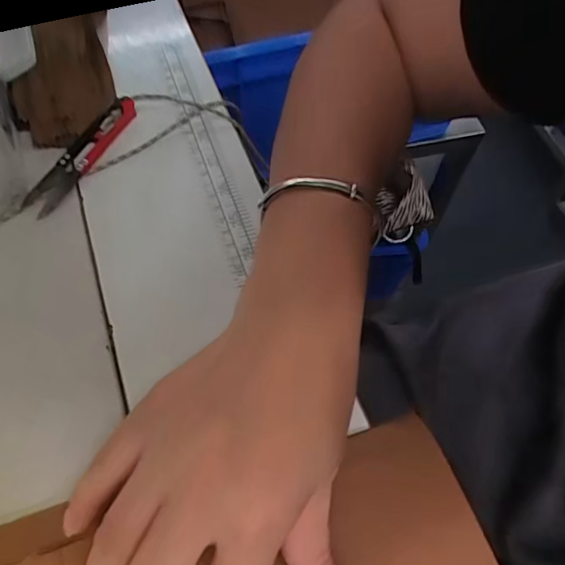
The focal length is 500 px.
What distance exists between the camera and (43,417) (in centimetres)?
24.8

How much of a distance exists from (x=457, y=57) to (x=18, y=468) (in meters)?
0.293

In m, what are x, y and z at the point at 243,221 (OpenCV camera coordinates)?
(-0.024, -0.038, 0.308)

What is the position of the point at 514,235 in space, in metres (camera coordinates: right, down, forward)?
(0.594, -0.121, 1.281)

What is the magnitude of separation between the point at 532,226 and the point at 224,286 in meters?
1.190

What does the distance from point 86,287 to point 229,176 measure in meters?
0.112

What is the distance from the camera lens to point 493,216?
121.0 centimetres

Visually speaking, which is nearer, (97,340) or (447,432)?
(97,340)

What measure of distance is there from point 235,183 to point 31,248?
5.06 inches

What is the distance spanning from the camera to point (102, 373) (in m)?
0.261

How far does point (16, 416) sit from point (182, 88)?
241mm

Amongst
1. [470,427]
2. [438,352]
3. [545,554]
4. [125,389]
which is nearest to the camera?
[125,389]

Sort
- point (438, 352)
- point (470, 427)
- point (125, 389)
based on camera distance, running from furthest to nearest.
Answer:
1. point (438, 352)
2. point (470, 427)
3. point (125, 389)

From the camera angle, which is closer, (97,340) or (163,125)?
(97,340)

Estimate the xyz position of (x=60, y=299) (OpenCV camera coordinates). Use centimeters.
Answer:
(-12.5, 1.0, 28.2)

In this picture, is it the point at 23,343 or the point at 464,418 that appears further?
the point at 464,418

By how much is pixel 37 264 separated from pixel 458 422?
0.314m

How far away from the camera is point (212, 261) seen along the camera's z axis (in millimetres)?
293

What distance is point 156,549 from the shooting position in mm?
176

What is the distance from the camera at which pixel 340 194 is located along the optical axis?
23.4cm

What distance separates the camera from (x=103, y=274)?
0.949ft

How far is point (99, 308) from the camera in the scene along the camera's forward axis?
0.279 meters

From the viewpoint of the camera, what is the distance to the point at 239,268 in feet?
0.962
